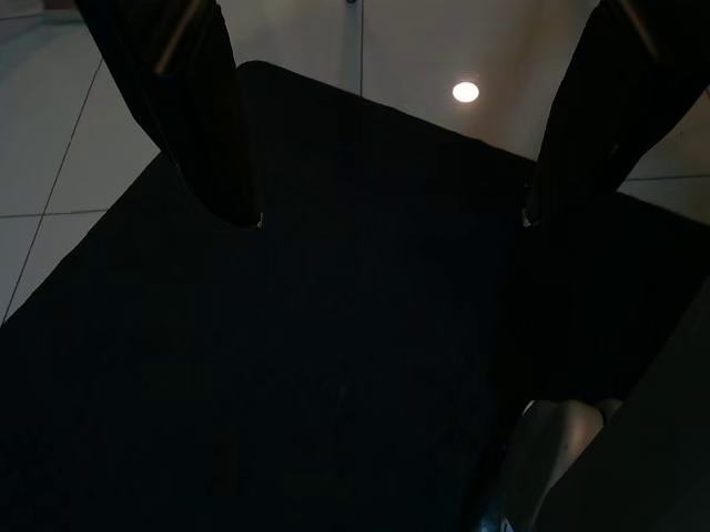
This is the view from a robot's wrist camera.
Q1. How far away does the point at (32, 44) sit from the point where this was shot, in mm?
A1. 842mm.

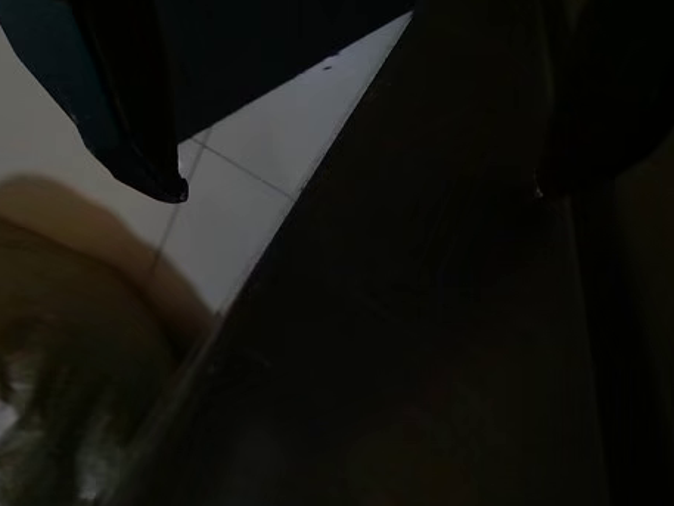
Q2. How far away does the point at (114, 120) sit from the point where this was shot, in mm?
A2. 81mm.

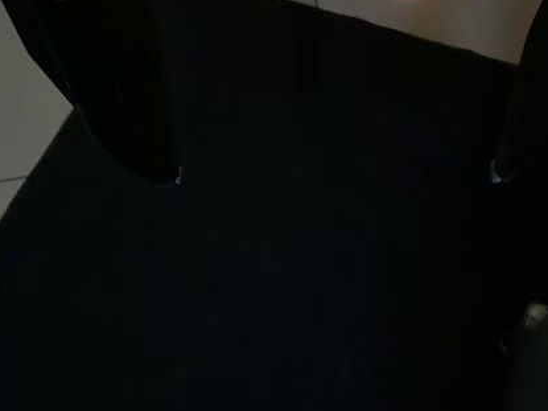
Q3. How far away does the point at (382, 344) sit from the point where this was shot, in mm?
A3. 352mm.

